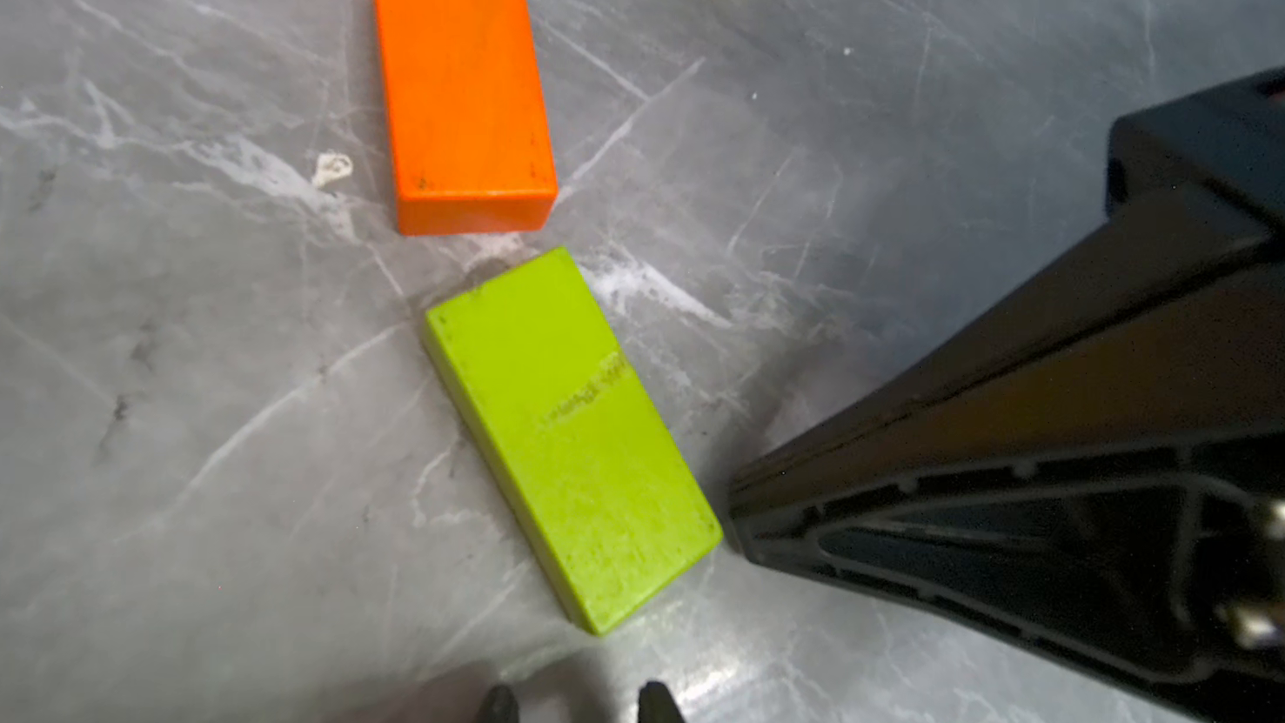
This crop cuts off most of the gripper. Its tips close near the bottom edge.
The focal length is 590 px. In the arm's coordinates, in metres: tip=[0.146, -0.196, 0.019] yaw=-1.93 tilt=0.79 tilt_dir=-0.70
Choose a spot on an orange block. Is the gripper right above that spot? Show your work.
Orange block: at (457, 50)
Where the gripper would land: (568, 701)
Error right in the image ≈ -0.026 m
Error up in the image ≈ 0.107 m
Image right, in the arm's axes = (cos(yaw), sin(yaw)) = (cos(-1.93), sin(-1.93)) = (-0.352, -0.936)
Image up, in the arm's axes = (-sin(yaw), cos(yaw)) = (0.936, -0.352)
Move = error right × image right + error up × image up = -0.026 × (-0.352, -0.936) + 0.107 × (0.936, -0.352) = (0.109, -0.013) m
Goal = tip + move = (0.146, -0.196) + (0.109, -0.013) = (0.255, -0.209) m
Length of the move = √(0.109² + (-0.013)²) = 0.110 m
Lined up (within 0.02 m)? 0.110 ≥ 0.02, so no
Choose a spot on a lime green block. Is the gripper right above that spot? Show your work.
Lime green block: at (544, 384)
Where the gripper would land: (568, 701)
Error right in the image ≈ -0.009 m
Error up in the image ≈ 0.049 m
Image right, in the arm's axes = (cos(yaw), sin(yaw)) = (cos(-1.93), sin(-1.93)) = (-0.352, -0.936)
Image up, in the arm's axes = (-sin(yaw), cos(yaw)) = (0.936, -0.352)
Move = error right × image right + error up × image up = -0.009 × (-0.352, -0.936) + 0.049 × (0.936, -0.352) = (0.049, -0.009) m
Goal = tip + move = (0.146, -0.196) + (0.049, -0.009) = (0.195, -0.205) m
Length of the move = √(0.049² + (-0.009)²) = 0.050 m
Lined up (within 0.02 m)? 0.050 ≥ 0.02, so no
